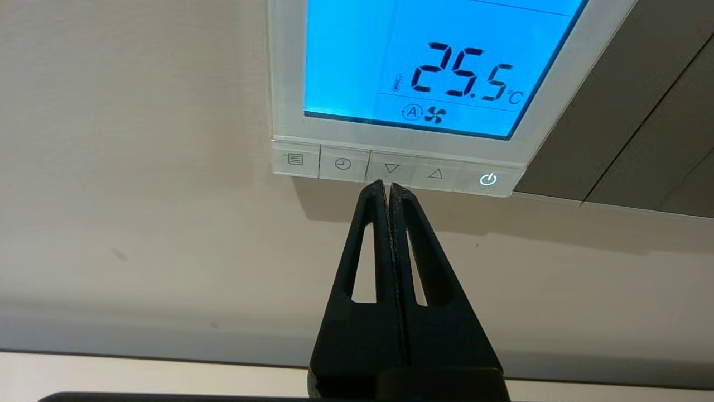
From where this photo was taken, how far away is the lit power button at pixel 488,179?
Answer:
It's roughly 12.8 centimeters from the lens.
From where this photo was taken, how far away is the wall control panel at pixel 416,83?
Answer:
It's roughly 10.3 centimeters from the lens.
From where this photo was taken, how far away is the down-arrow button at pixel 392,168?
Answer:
It's roughly 12.5 centimeters from the lens.
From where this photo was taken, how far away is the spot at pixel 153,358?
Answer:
It's roughly 25.2 centimeters from the lens.
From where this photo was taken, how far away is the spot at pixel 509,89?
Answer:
It's roughly 10.3 centimeters from the lens.
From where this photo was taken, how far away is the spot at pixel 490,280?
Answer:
It's roughly 21.1 centimeters from the lens.
